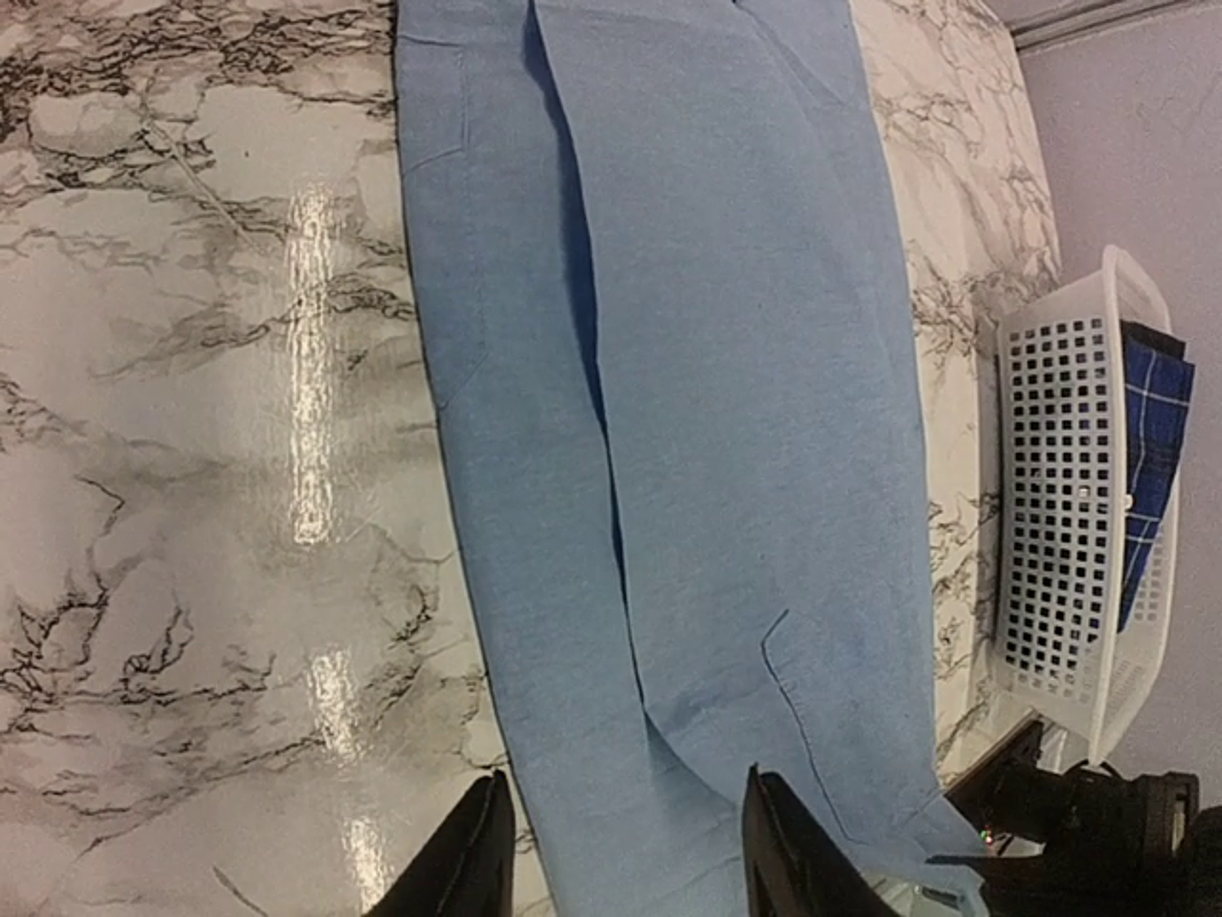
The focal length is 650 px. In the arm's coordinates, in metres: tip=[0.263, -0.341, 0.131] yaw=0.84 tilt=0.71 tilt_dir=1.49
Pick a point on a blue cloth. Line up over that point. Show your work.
Blue cloth: pixel (726, 440)
Going straight down, the gripper lands at: (415, 635)
Gap right in the image ≈ 0.124 m
Gap up in the image ≈ 0.060 m
Image right, in the arm's axes = (cos(yaw), sin(yaw)) = (cos(0.84), sin(0.84)) = (0.667, 0.745)
Image up, in the arm's axes = (-sin(yaw), cos(yaw)) = (-0.745, 0.667)
Move = gap right × image right + gap up × image up = 0.124 × (0.667, 0.745) + 0.060 × (-0.745, 0.667) = (0.038, 0.132) m
Target = tip + move = (0.263, -0.341) + (0.038, 0.132) = (0.301, -0.209) m
Distance to move = √(0.038² + 0.132²) = 0.137 m
Already lined up (within 0.02 m)? 0.137 ≥ 0.02, so no
